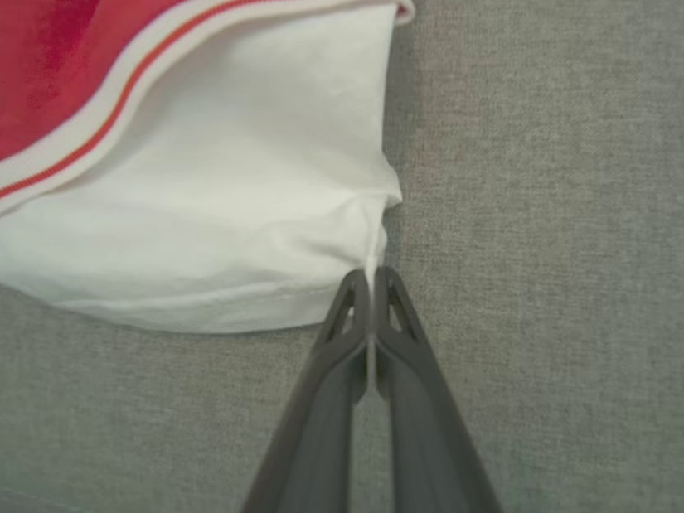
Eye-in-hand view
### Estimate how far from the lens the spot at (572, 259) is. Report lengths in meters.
Around 0.114 meters

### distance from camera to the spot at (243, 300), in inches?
Around 4.7 inches

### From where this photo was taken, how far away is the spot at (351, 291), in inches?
Around 3.8 inches

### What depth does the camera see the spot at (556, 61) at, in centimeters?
Around 12.8 centimeters

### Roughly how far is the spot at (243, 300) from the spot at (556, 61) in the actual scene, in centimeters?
Around 12.5 centimeters

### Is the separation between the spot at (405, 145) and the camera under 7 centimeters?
No

